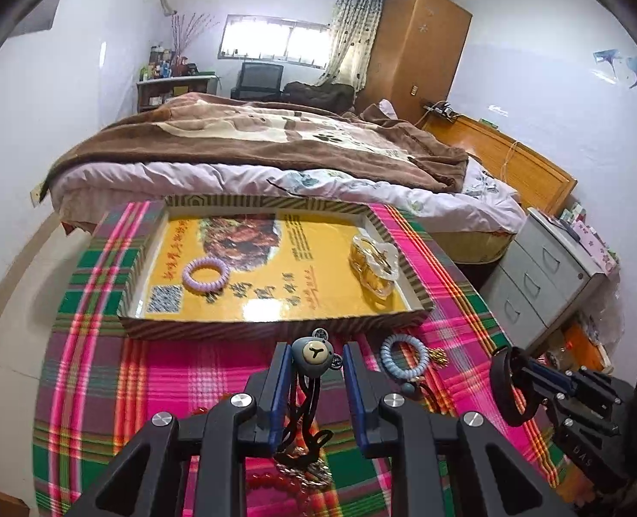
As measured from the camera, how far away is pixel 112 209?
34.8 cm

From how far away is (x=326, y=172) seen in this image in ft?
2.461

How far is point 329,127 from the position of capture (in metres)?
1.411

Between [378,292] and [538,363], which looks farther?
[378,292]

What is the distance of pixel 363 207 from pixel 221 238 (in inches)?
9.36

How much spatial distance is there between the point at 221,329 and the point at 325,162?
0.718 metres

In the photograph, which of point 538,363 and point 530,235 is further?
point 530,235

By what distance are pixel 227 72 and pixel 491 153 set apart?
2.509 meters

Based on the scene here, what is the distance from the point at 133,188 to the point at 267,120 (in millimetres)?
761

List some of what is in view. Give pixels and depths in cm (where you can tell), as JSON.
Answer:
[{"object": "tray", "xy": [275, 324], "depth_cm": 22.2}, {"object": "bear charm", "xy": [313, 355], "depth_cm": 11.3}, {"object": "purple hair tie", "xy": [205, 273]}, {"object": "clear bangle", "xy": [375, 262]}, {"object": "blue hair tie", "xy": [405, 353]}]

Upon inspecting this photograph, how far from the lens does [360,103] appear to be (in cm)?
242.5

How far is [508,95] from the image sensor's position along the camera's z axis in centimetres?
124.1

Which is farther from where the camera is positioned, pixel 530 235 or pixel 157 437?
pixel 530 235

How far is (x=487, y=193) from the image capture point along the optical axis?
3.466 ft

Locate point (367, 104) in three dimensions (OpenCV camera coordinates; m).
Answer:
(0.477, -1.542, 2.278)

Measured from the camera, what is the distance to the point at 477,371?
0.841 feet

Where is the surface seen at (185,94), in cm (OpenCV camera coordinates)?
(-92.4, -117.4, 142.6)

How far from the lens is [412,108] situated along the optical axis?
1.926 metres
